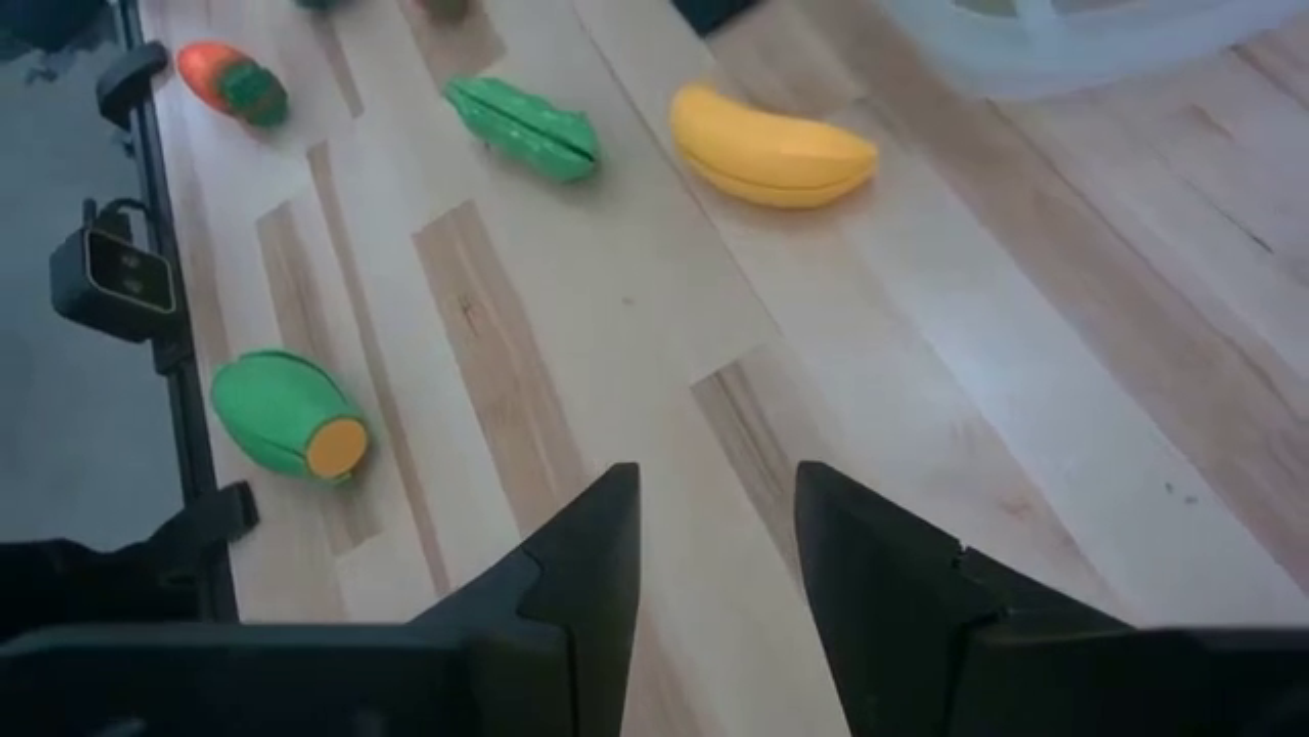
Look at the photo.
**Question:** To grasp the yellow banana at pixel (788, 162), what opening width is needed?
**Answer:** 3.5cm.

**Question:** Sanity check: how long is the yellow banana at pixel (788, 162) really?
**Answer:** 8.3cm.

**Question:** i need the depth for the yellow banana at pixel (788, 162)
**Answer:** 26.3cm.

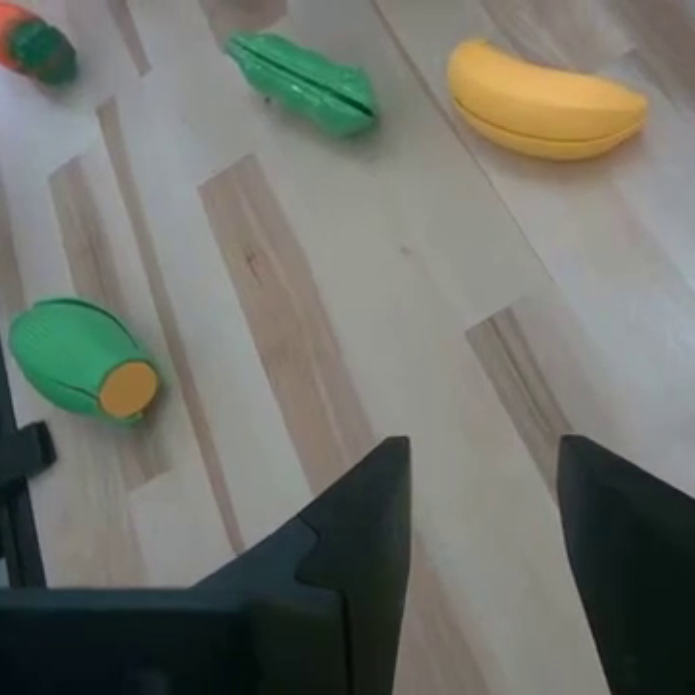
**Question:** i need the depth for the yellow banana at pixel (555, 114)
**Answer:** 25.6cm.

